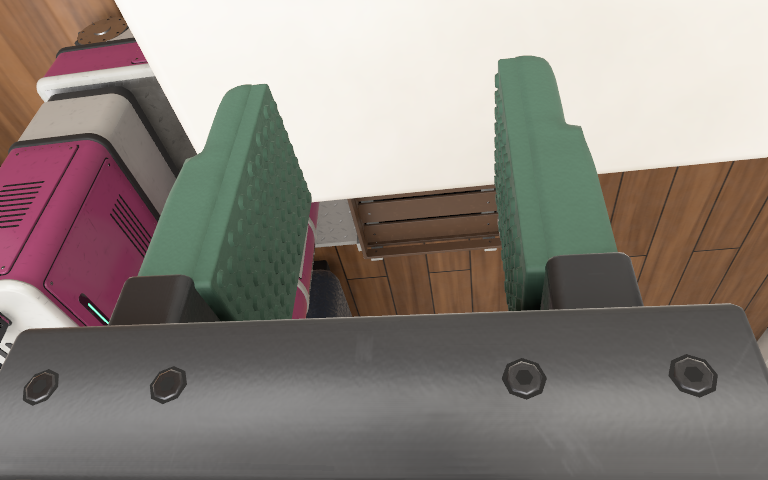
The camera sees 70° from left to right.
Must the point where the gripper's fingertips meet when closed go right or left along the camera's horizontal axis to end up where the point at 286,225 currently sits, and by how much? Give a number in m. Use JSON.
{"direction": "left", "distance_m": 0.024}

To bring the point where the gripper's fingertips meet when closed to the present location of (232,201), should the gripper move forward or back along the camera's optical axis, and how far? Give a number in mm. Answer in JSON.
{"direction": "back", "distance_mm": 32}

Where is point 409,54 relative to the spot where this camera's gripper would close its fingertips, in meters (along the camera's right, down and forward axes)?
(0.015, -0.102, 0.245)

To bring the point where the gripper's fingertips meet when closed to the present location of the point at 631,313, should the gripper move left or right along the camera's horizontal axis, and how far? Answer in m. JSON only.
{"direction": "right", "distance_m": 0.027}

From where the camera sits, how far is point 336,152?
17.41 inches

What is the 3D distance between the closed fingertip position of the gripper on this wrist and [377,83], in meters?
0.277

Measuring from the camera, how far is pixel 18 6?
3.748 ft

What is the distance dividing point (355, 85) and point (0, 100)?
1316mm

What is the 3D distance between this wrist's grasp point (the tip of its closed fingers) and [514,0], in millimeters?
262

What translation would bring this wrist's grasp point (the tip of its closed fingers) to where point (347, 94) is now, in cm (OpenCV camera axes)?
(-2.8, -8.2, 27.0)

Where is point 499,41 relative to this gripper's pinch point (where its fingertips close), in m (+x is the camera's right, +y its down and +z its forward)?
(0.075, -0.108, 0.237)

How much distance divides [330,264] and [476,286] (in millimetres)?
511

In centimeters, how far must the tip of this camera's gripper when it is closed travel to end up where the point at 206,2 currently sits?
27.7

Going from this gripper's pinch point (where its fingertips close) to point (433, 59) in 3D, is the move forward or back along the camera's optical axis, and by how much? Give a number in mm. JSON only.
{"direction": "forward", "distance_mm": 248}

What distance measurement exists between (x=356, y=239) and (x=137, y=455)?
126.0 cm

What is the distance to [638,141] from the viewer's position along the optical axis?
431mm

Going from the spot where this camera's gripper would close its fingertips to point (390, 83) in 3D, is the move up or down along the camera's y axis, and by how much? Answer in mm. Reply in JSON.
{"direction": "up", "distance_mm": 88}

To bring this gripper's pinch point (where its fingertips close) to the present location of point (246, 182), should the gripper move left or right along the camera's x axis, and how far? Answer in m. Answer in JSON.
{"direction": "left", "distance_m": 0.028}

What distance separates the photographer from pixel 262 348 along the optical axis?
7.0 centimetres

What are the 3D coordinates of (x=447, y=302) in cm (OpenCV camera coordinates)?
(22.9, 22.5, 198.1)
